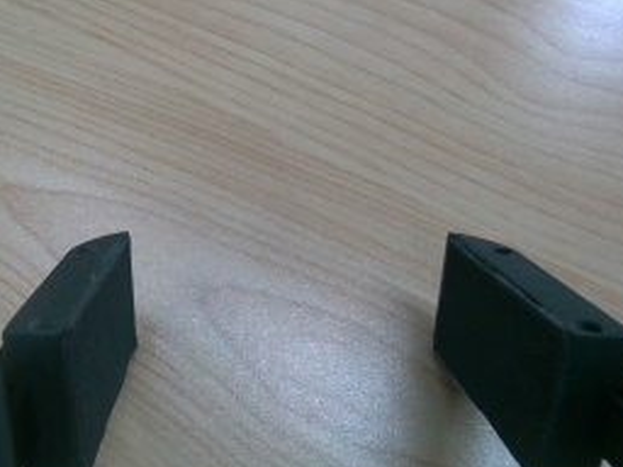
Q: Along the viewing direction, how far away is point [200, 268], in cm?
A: 11.3 centimetres
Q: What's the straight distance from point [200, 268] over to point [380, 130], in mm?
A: 60 millimetres
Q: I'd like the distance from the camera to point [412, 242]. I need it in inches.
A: 4.8 inches
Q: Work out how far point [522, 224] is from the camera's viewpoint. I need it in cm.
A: 12.9 centimetres
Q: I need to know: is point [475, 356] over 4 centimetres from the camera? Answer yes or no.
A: yes
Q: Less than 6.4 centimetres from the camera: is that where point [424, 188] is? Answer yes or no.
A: no
